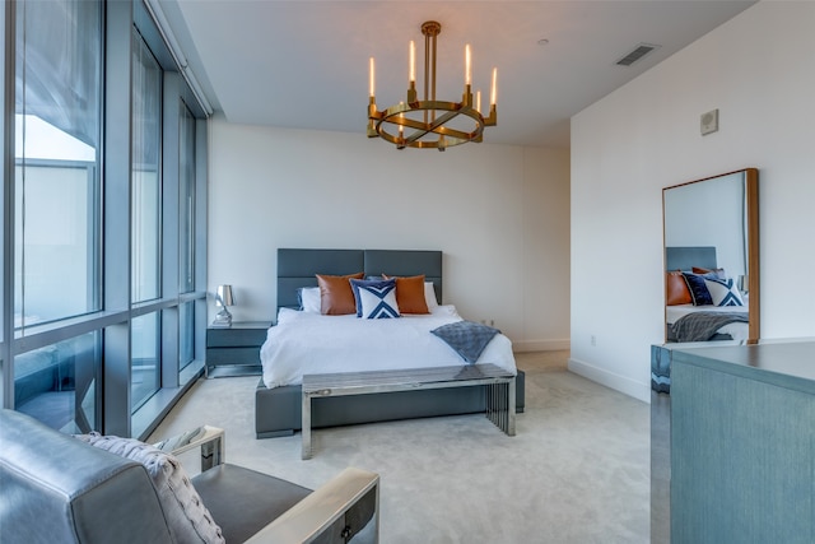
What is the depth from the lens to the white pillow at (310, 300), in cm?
457.8
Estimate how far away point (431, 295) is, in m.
4.938
